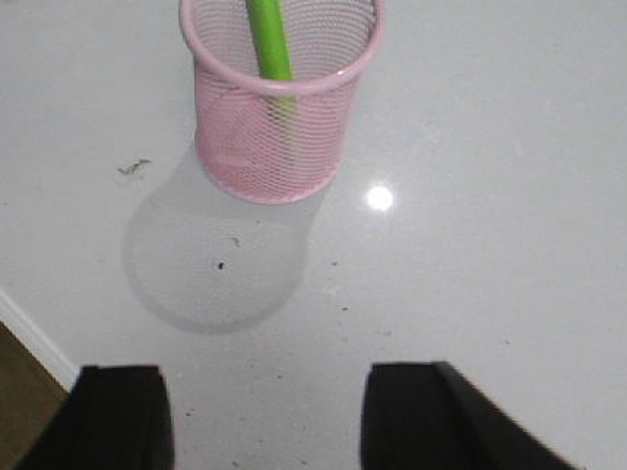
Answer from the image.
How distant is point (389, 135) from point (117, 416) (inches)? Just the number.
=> 12.8
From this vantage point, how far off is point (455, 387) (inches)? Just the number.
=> 4.2
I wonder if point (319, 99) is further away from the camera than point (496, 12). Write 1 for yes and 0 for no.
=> 0
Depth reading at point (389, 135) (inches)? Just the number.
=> 16.0
